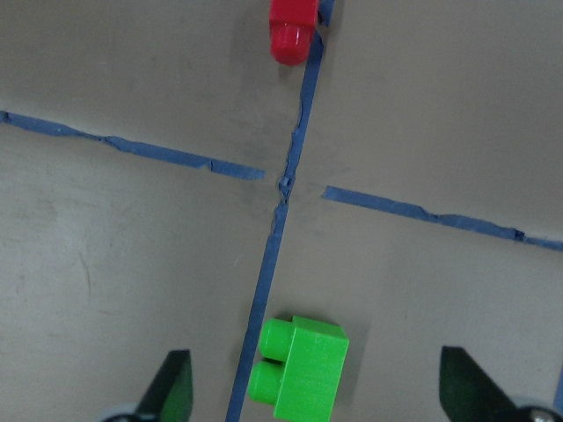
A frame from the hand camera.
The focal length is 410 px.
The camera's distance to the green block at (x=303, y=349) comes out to 272 millimeters.
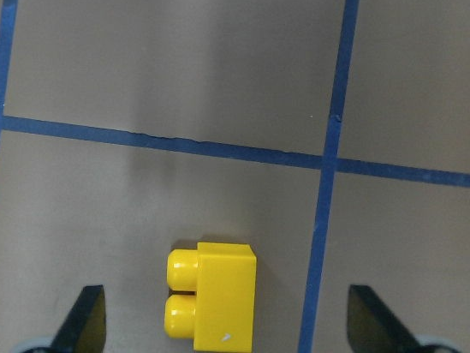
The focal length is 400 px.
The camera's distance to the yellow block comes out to 254 millimeters.
